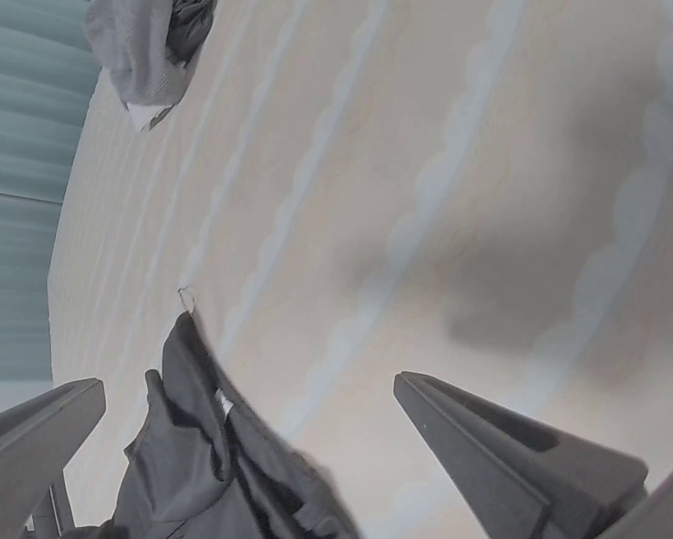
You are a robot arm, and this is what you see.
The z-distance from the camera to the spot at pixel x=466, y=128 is 0.130 meters.
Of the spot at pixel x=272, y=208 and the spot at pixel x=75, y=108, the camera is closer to the spot at pixel x=272, y=208.
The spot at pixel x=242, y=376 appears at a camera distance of 0.208 meters.
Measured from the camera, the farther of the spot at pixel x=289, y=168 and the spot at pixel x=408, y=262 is the spot at pixel x=289, y=168.
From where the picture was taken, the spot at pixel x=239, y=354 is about 0.211 meters away.
